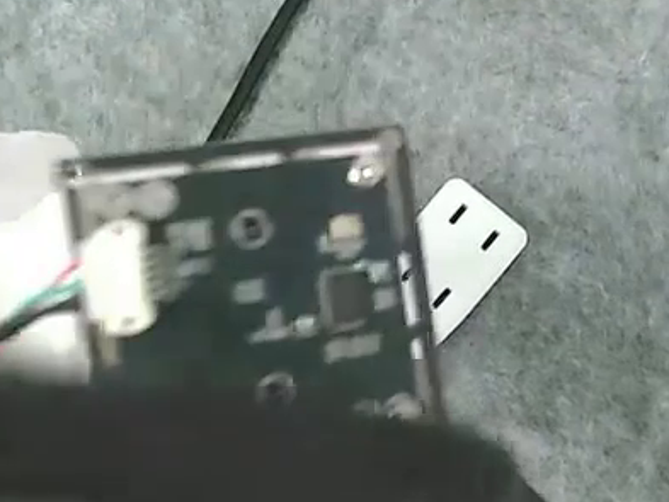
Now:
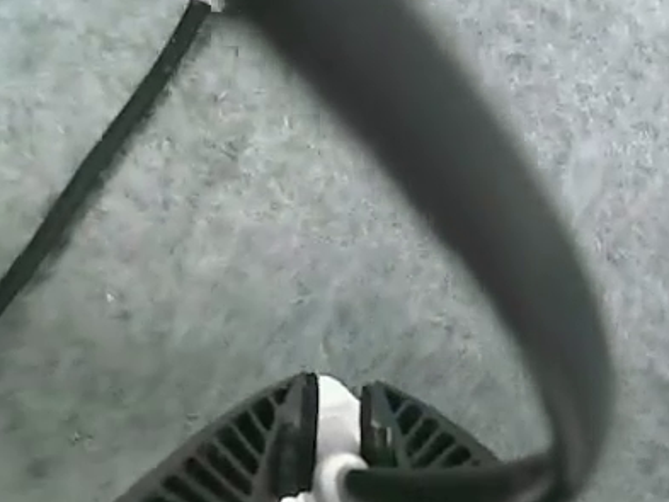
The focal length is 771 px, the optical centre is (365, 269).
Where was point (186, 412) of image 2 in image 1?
hidden
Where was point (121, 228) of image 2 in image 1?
[294, 86]
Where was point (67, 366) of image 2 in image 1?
hidden
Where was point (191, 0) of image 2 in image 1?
out of view
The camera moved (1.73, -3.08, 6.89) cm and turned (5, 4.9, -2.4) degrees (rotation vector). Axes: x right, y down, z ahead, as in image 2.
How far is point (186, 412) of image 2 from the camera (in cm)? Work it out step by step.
In image 1: hidden, so can't triangulate
Estimated depth ≈ 19.0 cm
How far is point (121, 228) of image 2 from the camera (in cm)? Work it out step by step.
In image 1: (294, 86)
Lens distortion: small
With the camera's turn undone = (294, 86) rotated by (-5, -4.9, 2.4) degrees = (235, 150)
Parallax in x = 235 - 121 = 114 px
Pixels from centre = 235 - 365 = -130 px
Depth = (focal length * move right - pixels from centre * move ahead) / parallax = (771 * 1.73 - (-130) * 6.89) / 114 = (1333.83 - (-895.7)) / 114 = 2229.53 / 114 = 19.6 cm
